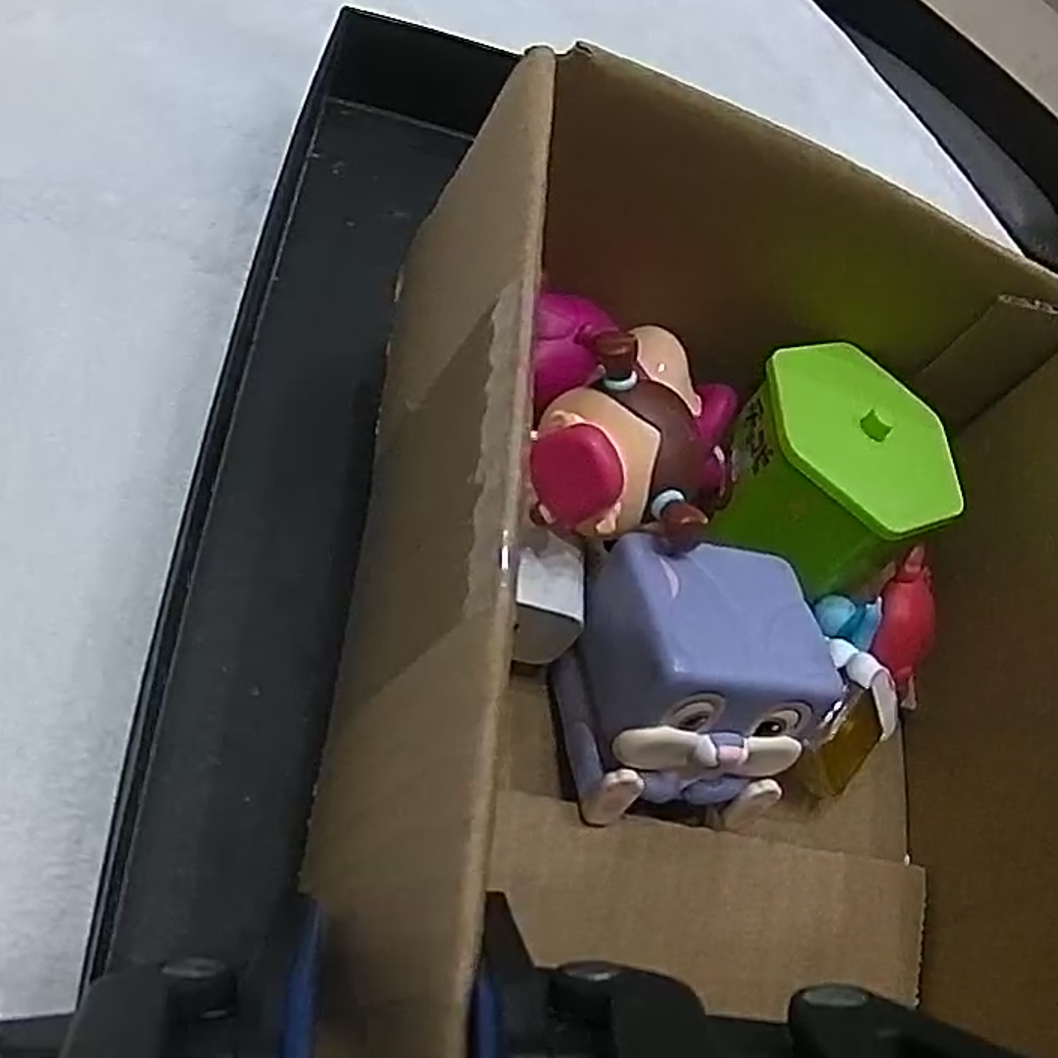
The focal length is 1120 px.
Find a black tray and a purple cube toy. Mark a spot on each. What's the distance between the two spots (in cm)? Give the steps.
Black tray: at (242, 663), depth ≈ 23.4 cm
Purple cube toy: at (693, 684), depth ≈ 20.1 cm
Difference in the image plane ≈ 8.7 cm
Depth difference = 23.4 − 20.1 = 3.3 cm
Distance = √(difference in the image plane² + depth difference²) = √(8.7² + 3.3²) = 9.3 cm
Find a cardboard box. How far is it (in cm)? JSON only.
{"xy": [1019, 867], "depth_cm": 21.7}
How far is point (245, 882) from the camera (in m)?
0.216
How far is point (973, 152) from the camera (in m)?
0.476
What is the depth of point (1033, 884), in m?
0.211
